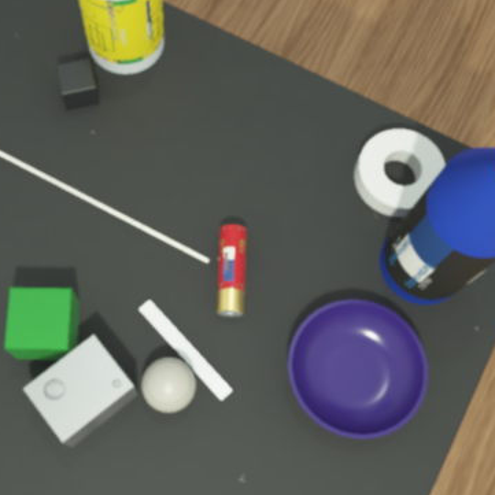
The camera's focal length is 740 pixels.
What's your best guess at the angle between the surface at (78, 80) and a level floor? 0°.
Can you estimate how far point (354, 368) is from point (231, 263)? 12.4 cm.
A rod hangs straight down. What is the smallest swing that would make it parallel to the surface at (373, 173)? 90°.
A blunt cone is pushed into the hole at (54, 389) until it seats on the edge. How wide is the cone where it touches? 1.6 cm.
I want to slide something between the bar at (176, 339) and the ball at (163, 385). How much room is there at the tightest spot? 0.8 cm.
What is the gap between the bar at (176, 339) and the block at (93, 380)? 4.1 cm.
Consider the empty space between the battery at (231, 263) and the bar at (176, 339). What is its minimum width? 3.2 cm.
